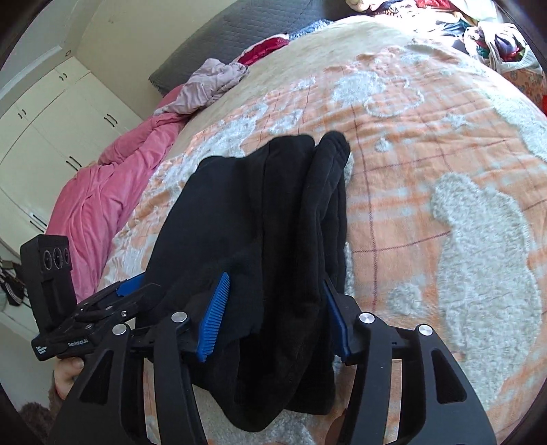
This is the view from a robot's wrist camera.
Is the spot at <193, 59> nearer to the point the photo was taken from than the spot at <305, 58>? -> Nope
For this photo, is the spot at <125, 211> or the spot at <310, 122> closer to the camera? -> Looks like the spot at <310, 122>.
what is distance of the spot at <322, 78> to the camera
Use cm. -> I'd say 36.5 cm.
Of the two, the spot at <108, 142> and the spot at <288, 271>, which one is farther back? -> My answer is the spot at <108, 142>.
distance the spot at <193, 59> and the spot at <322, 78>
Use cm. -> Roughly 193.7 cm in a straight line.
